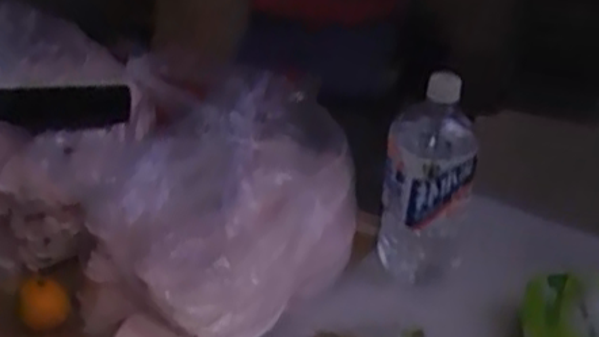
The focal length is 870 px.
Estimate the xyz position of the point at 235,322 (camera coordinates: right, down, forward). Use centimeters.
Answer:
(-5.2, 12.6, 70.2)

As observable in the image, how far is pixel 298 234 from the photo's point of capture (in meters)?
0.790

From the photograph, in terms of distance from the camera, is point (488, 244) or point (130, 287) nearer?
point (130, 287)

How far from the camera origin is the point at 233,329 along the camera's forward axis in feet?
2.316

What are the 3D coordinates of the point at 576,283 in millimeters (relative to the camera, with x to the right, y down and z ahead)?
(250, 105, 806)

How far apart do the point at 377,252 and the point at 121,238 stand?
28.9 cm

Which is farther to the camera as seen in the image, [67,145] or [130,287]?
[67,145]

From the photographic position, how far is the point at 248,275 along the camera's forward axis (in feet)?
2.308

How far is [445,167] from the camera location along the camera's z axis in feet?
2.629

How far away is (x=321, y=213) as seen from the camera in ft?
2.597

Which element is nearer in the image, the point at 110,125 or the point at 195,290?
the point at 195,290

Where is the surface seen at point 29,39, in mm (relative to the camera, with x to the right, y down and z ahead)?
(-311, -149, 984)

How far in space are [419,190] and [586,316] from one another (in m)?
0.185

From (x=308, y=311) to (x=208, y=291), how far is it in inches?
8.08

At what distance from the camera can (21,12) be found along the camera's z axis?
98.6cm

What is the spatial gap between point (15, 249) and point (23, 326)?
0.102 meters

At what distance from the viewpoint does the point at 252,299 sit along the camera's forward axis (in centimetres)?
69.9

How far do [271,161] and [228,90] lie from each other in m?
0.143

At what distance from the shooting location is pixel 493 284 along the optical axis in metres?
0.842

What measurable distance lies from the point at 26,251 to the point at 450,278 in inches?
16.54

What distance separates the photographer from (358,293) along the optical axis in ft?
2.913
